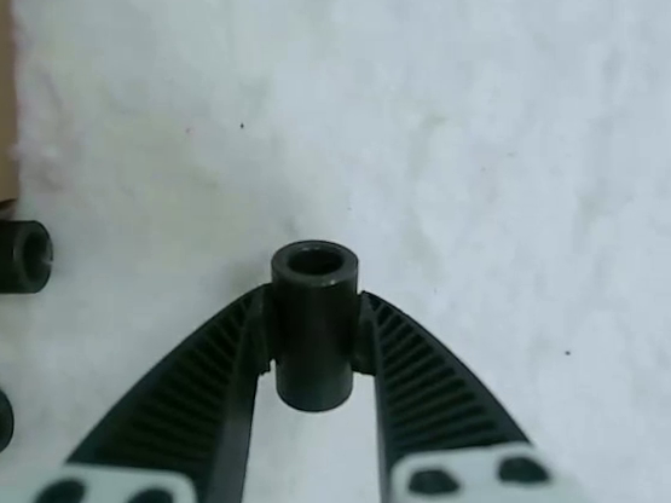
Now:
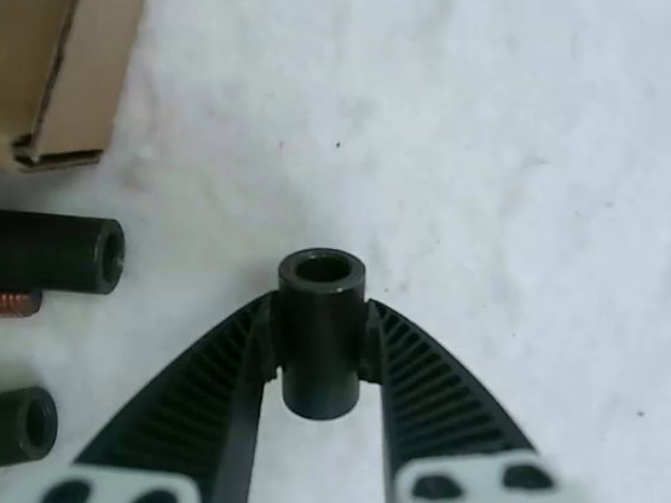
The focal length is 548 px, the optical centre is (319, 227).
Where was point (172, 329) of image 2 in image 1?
[108, 320]
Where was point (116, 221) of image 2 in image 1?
[37, 223]
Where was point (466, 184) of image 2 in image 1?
[371, 151]
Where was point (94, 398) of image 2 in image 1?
[45, 392]
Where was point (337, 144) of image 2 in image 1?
[241, 125]
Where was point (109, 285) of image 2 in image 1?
[36, 284]
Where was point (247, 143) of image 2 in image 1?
[153, 133]
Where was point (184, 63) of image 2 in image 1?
[80, 61]
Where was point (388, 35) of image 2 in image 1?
[276, 12]
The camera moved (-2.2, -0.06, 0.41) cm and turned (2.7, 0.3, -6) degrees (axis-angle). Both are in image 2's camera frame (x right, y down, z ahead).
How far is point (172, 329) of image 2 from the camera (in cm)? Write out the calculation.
Match in image 1: (108, 320)
Lens distortion: small
Without the rotation = (108, 320) rotated by (-2.7, -0.3, 6) degrees = (93, 324)
Disparity in x = 93 − 172 = -79 px
Pixels from centre = 93 − 319 = -226 px
Depth = (focal length × move right − pixels from centre × move ahead) ÷ disparity = (548 × (-2.2) − (-226) × 0.41) ÷ (-79) = (-1205.6 − (-92.66)) ÷ (-79) = -1112.94 ÷ (-79) = 14.1 cm
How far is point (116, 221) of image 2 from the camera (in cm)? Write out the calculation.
Match in image 1: (37, 223)
Lens distortion: small
Without the rotation = (37, 223) rotated by (-2.7, -0.3, 6) degrees = (34, 219)
Disparity in x = 34 − 116 = -82 px
Pixels from centre = 34 − 319 = -285 px
Depth = (focal length × move right − pixels from centre × move ahead) ÷ disparity = (548 × (-2.2) − (-285) × 0.41) ÷ (-82) = (-1205.6 − (-116.85)) ÷ (-82) = -1088.75 ÷ (-82) = 13.3 cm
